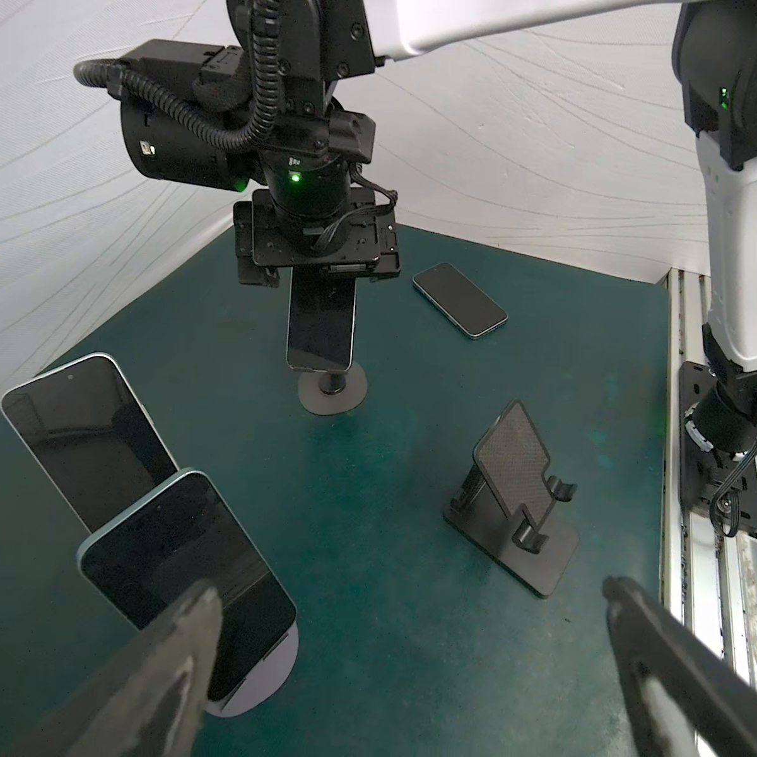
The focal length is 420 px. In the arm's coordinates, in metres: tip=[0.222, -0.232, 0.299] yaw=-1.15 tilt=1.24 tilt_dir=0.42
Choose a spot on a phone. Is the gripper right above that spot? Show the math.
Phone: at (177, 540)
Spot straight below the gripper: (411, 742)
Error right in the image: about -0.132 m
Error up in the image: about 0.071 m
Image right, in the arm's axes = (cos(yaw), sin(yaw)) = (cos(-1.15), sin(-1.15)) = (0.408, -0.913)
Image up, in the arm's axes = (-sin(yaw), cos(yaw)) = (0.913, 0.408)
Move = error right * image right + error up * image up = -0.132 * (0.408, -0.913) + 0.071 * (0.913, 0.408) = (0.011, 0.149) m
New position = tip + move = (0.222, -0.232) + (0.011, 0.149) = (0.233, -0.083) m
Distance to move = sqrt(0.011^2 + 0.149^2) = 0.149 m
Lined up (within 0.02 m)? 0.149 >= 0.02, so no
